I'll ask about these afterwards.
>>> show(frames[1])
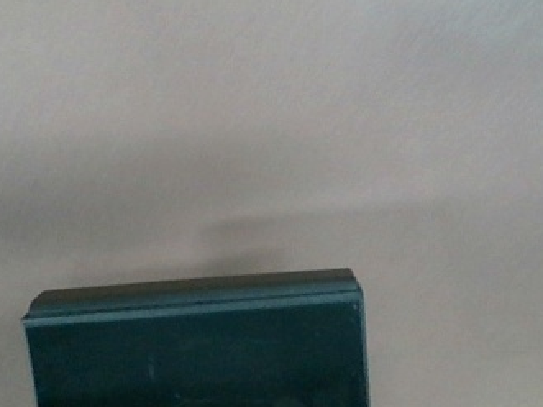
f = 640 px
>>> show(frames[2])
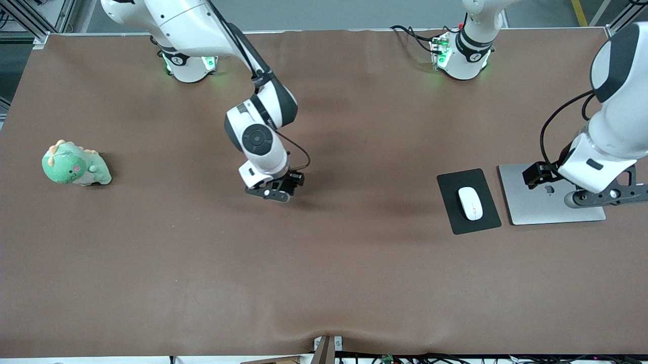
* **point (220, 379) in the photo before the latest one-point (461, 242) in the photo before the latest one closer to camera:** point (220, 379) in the photo before the latest one
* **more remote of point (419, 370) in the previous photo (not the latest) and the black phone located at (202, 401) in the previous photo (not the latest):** point (419, 370) in the previous photo (not the latest)
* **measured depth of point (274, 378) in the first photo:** 13.5 cm
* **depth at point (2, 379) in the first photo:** 20.4 cm
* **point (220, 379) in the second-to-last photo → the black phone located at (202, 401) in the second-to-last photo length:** 0.6 cm
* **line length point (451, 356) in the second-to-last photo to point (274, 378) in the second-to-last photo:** 9.3 cm
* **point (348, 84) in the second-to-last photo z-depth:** 18.7 cm
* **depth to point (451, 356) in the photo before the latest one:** 20.6 cm
